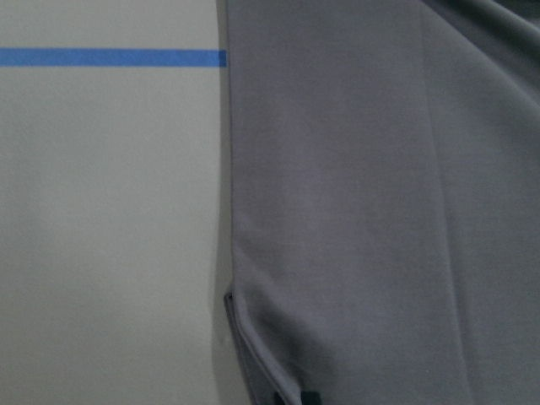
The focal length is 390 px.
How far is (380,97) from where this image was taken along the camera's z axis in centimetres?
21.1

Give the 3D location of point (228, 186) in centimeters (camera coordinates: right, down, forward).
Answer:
(-2.0, -0.9, 19.0)

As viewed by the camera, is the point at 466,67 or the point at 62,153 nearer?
the point at 62,153

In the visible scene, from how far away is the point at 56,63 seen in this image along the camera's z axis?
0.194 m

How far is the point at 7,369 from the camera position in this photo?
0.160 meters

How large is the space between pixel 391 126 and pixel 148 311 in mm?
152

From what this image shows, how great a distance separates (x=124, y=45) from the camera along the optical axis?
0.661ft

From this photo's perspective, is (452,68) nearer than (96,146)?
No

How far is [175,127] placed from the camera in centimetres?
19.4

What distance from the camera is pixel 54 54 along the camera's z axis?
195mm

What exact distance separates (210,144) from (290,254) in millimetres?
67

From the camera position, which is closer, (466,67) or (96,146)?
(96,146)

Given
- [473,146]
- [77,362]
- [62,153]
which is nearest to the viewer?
[77,362]

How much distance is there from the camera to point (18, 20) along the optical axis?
197 mm

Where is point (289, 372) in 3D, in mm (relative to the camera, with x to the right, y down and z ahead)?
(9, 75, 175)

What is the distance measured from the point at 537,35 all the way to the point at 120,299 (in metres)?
0.261

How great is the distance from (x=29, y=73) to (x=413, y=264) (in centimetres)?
21.1

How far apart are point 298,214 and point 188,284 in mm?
61

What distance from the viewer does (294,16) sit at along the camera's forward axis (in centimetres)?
21.6

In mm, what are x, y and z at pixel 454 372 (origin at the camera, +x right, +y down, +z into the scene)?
(87, 80, 185)

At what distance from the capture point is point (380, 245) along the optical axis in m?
0.195

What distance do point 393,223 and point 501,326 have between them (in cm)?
7.4

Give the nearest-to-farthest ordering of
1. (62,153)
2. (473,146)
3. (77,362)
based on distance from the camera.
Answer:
(77,362), (62,153), (473,146)
